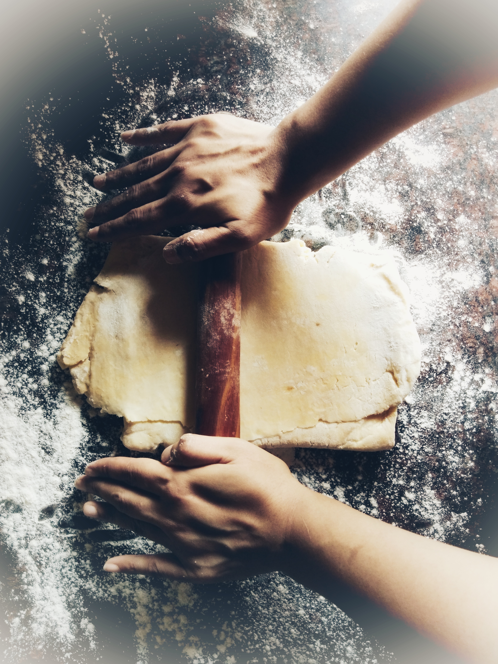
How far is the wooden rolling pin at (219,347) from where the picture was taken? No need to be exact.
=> 13 inches
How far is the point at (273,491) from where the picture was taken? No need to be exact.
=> 13 inches
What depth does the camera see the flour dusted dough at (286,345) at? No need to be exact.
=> 15 inches
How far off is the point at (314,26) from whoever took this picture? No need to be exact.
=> 17 inches
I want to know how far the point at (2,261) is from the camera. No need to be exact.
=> 16 inches
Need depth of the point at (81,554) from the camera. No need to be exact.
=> 16 inches
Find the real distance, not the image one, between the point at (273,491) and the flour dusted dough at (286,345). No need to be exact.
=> 5 inches
